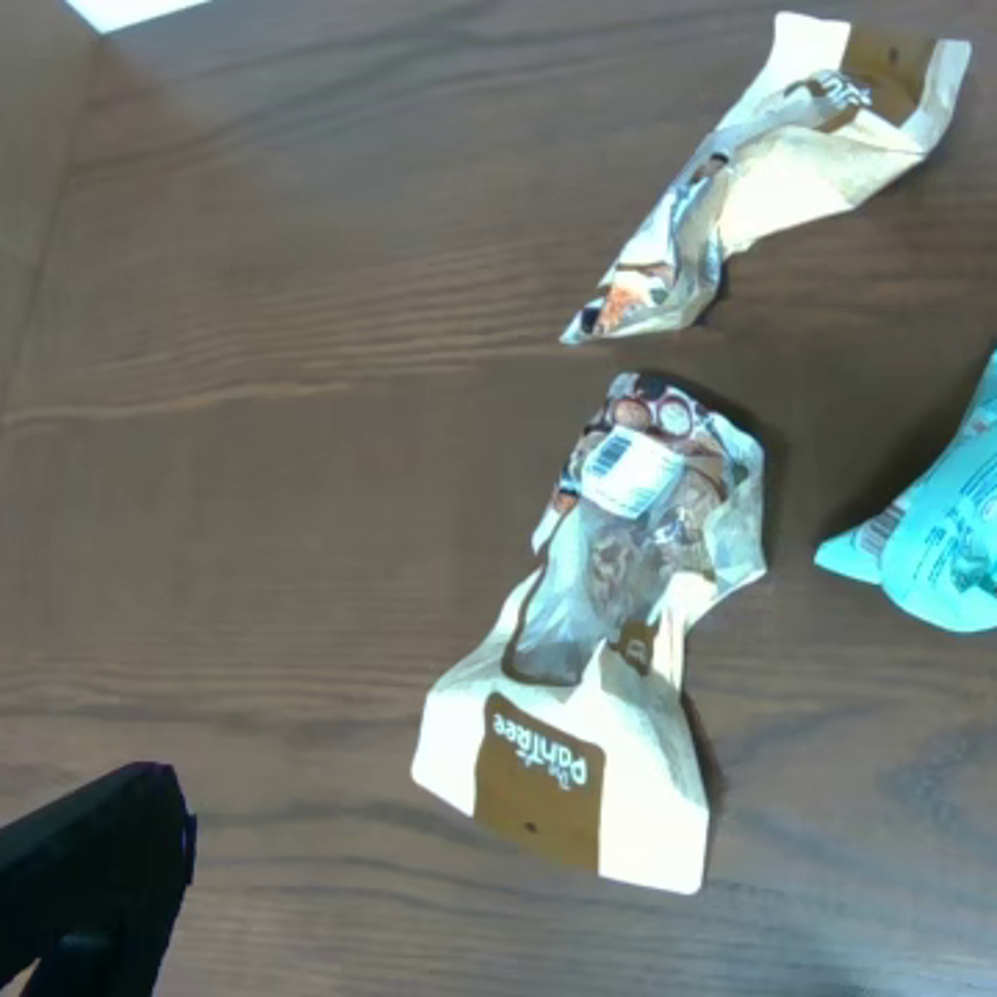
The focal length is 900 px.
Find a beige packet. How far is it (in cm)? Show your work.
Position in the image: (555, 746)
Opposite edges: (550, 856), (645, 378)
Apparent span = √((645 − 550)² + (856 − 378)²) = 487 px
True span ≈ 22.1 cm
Depth = focal length × true span ÷ apparent span = 900 × 22.1 ÷ 487 = 40.8 cm
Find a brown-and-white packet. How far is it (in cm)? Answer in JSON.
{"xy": [837, 120], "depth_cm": 40.5}
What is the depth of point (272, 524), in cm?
51.5
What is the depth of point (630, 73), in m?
0.529
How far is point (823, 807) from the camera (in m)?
0.375
